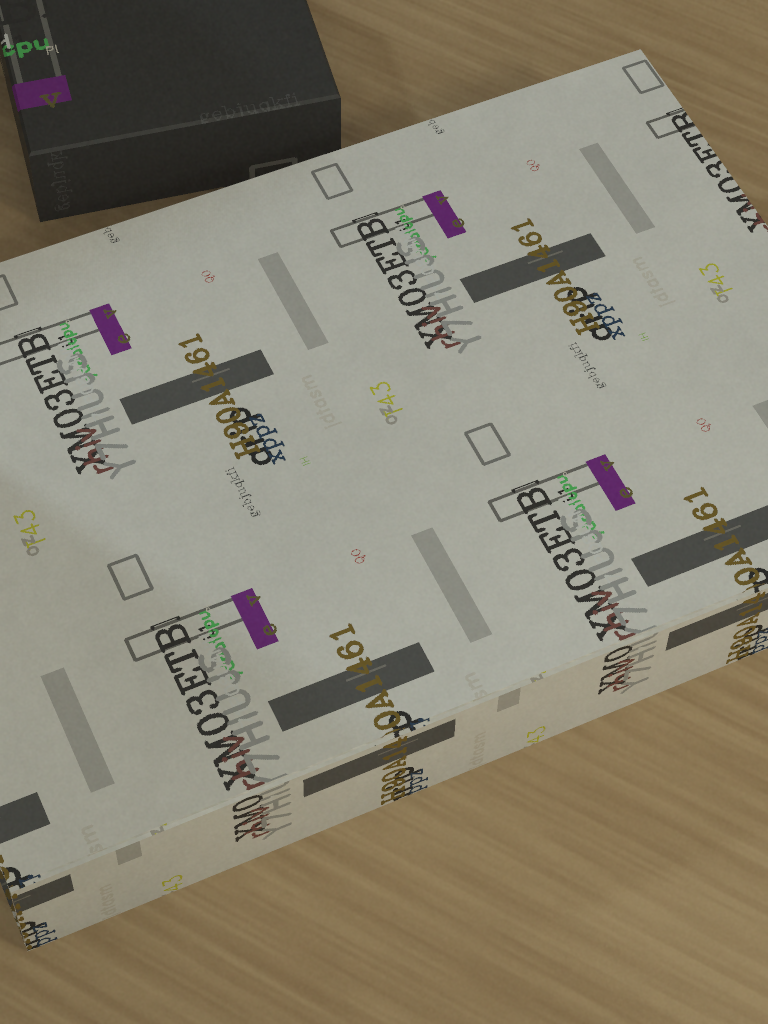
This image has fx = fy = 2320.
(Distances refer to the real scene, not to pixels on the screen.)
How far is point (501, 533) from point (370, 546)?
30 millimeters
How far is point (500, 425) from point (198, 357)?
75 millimeters
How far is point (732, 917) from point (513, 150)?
207 millimeters
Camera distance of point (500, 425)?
553 millimeters
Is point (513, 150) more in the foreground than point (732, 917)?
no
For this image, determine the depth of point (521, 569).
530 millimeters
